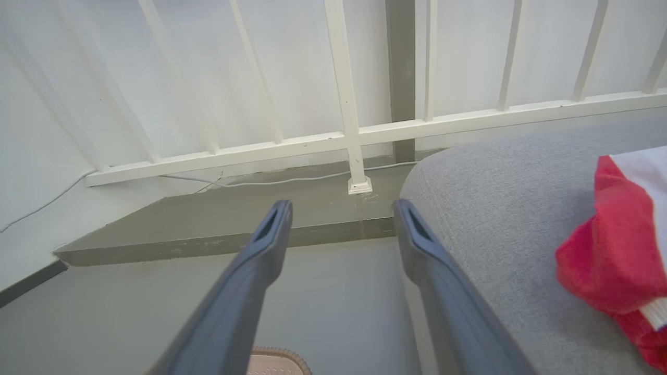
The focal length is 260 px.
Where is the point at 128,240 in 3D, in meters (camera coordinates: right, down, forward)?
(-0.632, 0.162, 0.770)

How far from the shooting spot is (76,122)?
0.693 m

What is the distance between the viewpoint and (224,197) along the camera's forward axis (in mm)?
879

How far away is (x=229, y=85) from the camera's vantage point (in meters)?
0.847

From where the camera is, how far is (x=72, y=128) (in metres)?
0.693

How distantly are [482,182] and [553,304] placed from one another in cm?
15.1

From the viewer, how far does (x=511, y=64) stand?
0.562 m

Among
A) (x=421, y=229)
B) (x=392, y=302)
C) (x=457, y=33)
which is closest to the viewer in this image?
(x=421, y=229)

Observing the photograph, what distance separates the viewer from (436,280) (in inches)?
2.78

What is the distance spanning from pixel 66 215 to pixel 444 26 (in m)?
1.280

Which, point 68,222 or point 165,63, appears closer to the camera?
point 165,63

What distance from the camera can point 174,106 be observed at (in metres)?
0.872

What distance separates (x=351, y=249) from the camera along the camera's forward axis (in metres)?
0.682

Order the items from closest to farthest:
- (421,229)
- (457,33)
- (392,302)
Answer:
(421,229), (392,302), (457,33)

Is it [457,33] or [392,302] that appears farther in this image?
[457,33]

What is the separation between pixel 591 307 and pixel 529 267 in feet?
0.150

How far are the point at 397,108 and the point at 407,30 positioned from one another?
8.55 inches

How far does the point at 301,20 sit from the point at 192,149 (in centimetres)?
60.9

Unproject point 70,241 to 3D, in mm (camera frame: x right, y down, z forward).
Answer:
(-867, 178, 802)

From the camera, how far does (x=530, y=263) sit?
0.206 metres

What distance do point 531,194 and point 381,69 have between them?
67.1 cm

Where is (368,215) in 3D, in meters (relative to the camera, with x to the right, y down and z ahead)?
(0.094, 0.074, 0.669)

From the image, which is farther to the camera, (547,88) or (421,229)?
(547,88)
